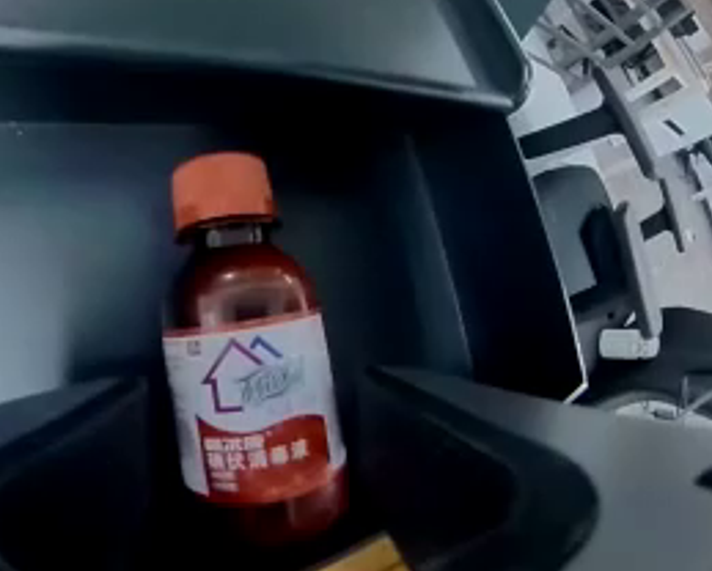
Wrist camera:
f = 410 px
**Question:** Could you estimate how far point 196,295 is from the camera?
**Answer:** 8.5 cm.

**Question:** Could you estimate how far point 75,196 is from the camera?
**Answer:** 10.7 cm.

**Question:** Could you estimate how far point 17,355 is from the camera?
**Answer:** 9.4 cm.

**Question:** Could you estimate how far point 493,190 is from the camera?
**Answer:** 18.2 cm.

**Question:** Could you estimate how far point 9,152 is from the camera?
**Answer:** 9.4 cm.

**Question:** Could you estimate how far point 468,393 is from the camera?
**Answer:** 8.5 cm.

